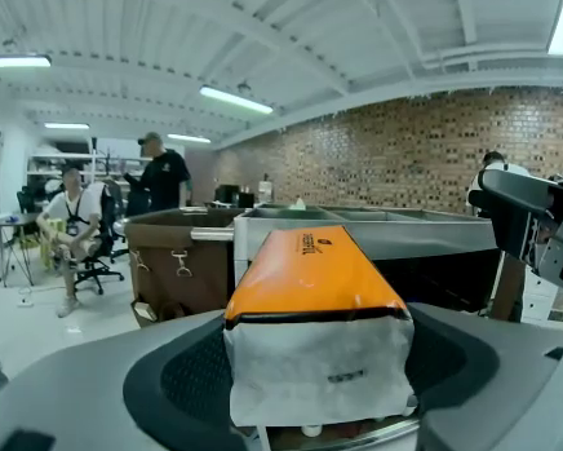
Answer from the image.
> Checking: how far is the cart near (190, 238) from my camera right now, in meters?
around 0.382 m
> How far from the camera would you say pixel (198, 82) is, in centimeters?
around 281.9 cm
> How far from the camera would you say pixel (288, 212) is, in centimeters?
around 57.7 cm
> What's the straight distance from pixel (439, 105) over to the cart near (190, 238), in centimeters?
around 278.0 cm
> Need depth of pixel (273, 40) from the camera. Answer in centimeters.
around 163.6 cm
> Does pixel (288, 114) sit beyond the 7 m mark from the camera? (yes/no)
no
